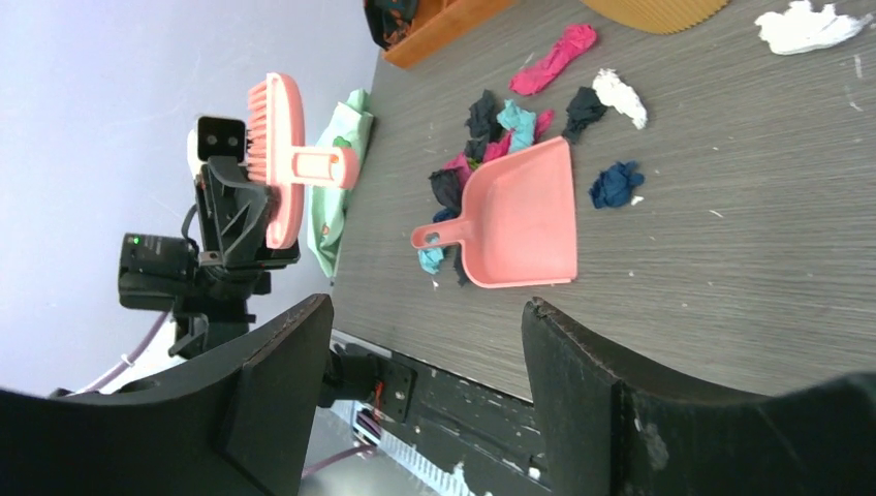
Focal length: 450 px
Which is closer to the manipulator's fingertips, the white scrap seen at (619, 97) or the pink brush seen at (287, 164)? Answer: pink brush
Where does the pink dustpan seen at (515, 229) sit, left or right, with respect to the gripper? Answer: right
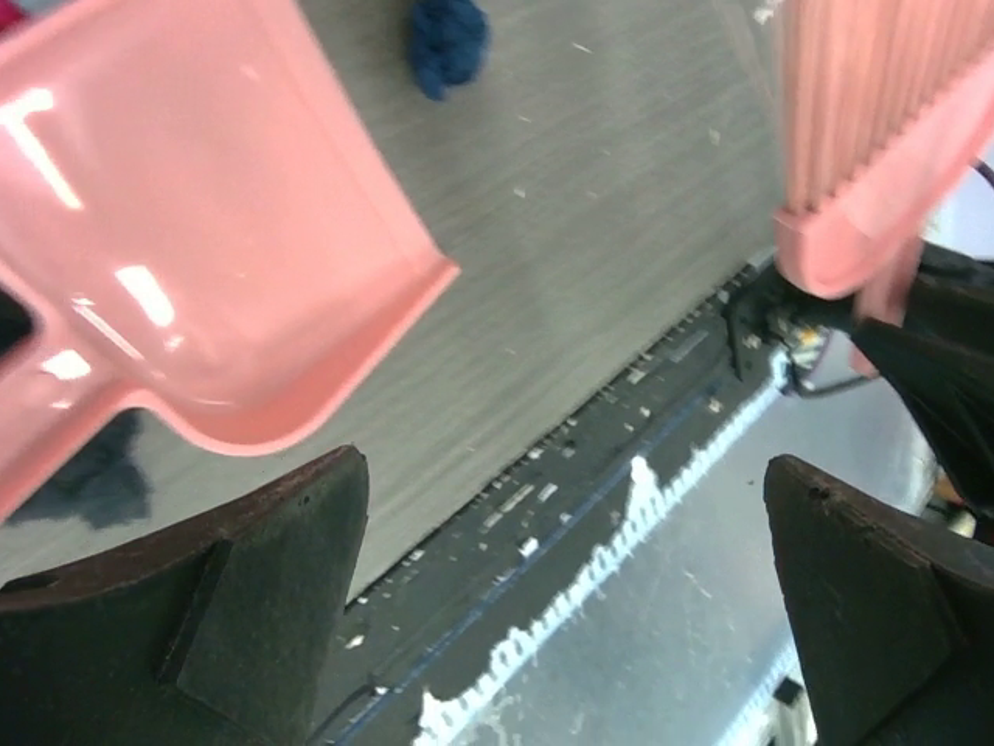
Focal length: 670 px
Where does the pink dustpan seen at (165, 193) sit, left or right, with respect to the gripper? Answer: left
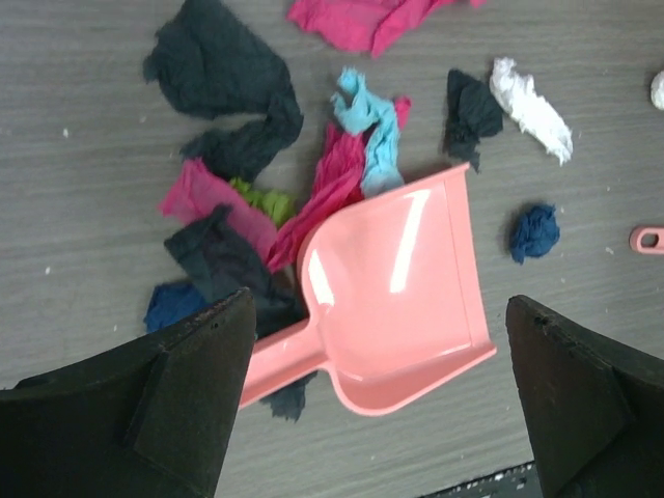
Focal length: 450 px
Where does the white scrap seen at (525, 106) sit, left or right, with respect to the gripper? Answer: right
